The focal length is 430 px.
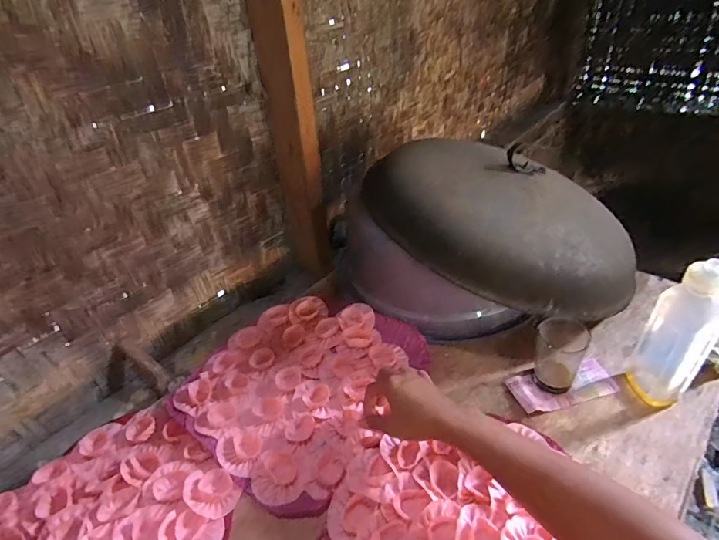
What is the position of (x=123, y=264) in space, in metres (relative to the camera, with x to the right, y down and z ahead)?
(-0.411, -0.010, 0.753)

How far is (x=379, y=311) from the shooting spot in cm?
76.5

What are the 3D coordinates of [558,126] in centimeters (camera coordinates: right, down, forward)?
(72.8, -52.3, 157.6)

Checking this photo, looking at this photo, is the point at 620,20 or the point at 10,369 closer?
the point at 10,369

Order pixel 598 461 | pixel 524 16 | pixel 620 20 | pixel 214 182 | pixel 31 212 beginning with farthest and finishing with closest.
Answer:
pixel 620 20 → pixel 524 16 → pixel 214 182 → pixel 31 212 → pixel 598 461

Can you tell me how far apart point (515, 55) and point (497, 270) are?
1.185 meters

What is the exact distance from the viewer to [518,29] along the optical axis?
4.657 ft

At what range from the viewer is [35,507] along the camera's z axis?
0.561 m

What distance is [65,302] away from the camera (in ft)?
2.311

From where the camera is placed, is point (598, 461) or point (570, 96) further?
point (570, 96)

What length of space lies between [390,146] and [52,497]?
3.164ft

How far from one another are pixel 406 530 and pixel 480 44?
1.262 metres

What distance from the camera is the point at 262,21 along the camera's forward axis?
2.317 ft

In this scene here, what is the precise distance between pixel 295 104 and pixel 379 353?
456mm

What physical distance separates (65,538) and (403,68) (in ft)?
3.531

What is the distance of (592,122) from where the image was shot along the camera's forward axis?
5.760ft

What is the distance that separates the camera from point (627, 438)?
0.543m

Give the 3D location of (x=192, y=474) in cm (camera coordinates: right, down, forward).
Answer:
(-22.4, 27.3, 57.8)

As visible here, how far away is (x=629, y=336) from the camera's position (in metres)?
0.670

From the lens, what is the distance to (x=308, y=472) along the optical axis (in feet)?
1.891

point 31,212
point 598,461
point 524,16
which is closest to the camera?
point 598,461

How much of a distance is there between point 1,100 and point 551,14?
1655 mm

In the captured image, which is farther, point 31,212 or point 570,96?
point 570,96
